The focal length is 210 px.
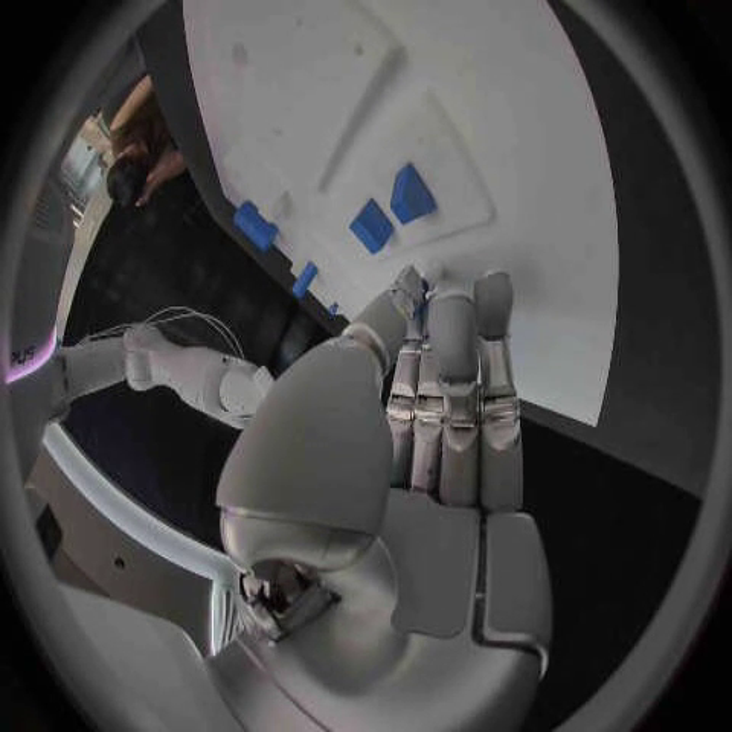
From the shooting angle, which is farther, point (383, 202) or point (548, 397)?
point (548, 397)

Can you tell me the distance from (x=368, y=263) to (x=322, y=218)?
5.3 cm

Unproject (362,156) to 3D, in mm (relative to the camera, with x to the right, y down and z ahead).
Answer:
(-3, -89, 88)

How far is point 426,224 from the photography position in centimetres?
9.6

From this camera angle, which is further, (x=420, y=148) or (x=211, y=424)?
(x=211, y=424)

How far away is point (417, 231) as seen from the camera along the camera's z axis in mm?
104

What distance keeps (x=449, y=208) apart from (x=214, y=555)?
2034 millimetres

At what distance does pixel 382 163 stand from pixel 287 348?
3.609ft

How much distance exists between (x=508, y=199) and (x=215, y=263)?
83.4 centimetres

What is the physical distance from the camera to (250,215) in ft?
0.718

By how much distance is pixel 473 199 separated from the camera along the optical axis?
6.8cm

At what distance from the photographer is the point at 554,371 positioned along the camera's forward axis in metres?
0.115

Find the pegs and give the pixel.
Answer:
[414,194]

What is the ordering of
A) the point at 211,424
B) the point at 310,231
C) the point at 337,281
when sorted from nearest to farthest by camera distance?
the point at 310,231, the point at 337,281, the point at 211,424

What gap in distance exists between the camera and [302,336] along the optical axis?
1.106 m

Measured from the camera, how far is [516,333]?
0.120 m

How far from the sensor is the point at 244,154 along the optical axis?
0.131m

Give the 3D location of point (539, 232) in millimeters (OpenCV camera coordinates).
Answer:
(73, -46, 63)
